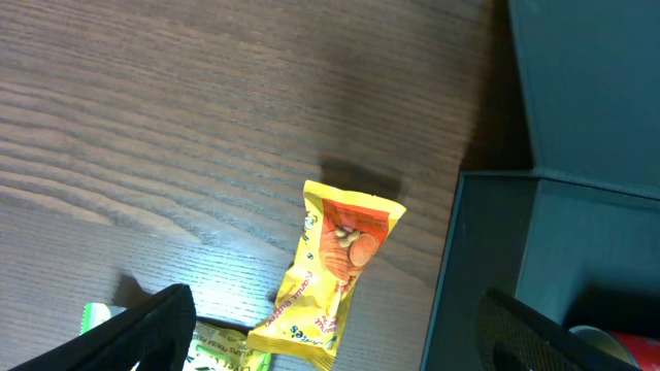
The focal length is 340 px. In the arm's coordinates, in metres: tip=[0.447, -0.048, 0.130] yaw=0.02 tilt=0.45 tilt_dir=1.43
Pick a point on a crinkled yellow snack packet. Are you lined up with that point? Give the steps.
Crinkled yellow snack packet: pixel (352, 220)
Going straight down, the gripper lands at: (317, 241)
Offset right in the image ≈ 0.020 m
Offset up in the image ≈ 0.013 m
Image right, in the arm's axes = (cos(yaw), sin(yaw)) = (cos(0.02), sin(0.02)) = (1.000, 0.020)
Image up, in the arm's axes = (-sin(yaw), cos(yaw)) = (-0.020, 1.000)
Move = offset right × image right + offset up × image up = 0.020 × (1.000, 0.020) + 0.013 × (-0.020, 1.000) = (0.020, 0.013) m
Target = tip + move = (0.447, -0.048) + (0.020, 0.013) = (0.467, -0.035) m
Distance to move = √(0.020² + 0.013²) = 0.024 m
Lined up (within 0.02 m)? 0.024 ≥ 0.02, so no
